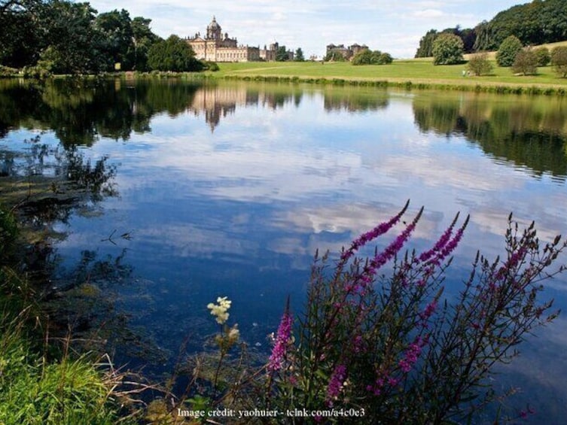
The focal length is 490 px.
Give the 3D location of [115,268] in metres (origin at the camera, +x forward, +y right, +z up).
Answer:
(10.01, -3.49, -1.16)

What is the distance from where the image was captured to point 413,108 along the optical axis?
5442cm

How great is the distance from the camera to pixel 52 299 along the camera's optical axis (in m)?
8.17

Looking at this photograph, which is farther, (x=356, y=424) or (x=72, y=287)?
(x=72, y=287)

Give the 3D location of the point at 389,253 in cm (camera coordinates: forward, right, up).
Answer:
(400, 87, -33)

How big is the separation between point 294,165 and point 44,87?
54339mm

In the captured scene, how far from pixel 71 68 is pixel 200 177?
5986 mm

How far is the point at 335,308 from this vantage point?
3830mm

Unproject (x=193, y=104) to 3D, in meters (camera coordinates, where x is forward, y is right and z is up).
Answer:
(51.52, -9.56, 11.49)

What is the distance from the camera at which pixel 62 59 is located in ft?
53.6

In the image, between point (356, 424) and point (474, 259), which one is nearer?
point (356, 424)

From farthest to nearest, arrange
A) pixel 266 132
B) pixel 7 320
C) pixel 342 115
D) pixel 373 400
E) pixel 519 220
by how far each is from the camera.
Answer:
pixel 342 115 → pixel 266 132 → pixel 519 220 → pixel 7 320 → pixel 373 400

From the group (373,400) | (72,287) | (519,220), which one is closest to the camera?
(373,400)

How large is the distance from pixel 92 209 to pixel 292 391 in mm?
11346

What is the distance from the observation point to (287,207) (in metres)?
15.4

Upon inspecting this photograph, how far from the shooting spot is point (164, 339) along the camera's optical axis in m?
7.48

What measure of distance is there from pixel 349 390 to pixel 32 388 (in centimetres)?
303

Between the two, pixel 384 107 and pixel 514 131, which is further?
pixel 384 107

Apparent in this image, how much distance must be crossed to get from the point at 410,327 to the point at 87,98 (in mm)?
53048

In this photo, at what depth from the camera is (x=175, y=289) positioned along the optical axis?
30.4 feet

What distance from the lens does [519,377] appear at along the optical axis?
735 centimetres

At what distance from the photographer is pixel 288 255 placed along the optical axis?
1139 centimetres

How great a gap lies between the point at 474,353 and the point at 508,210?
13.5 meters
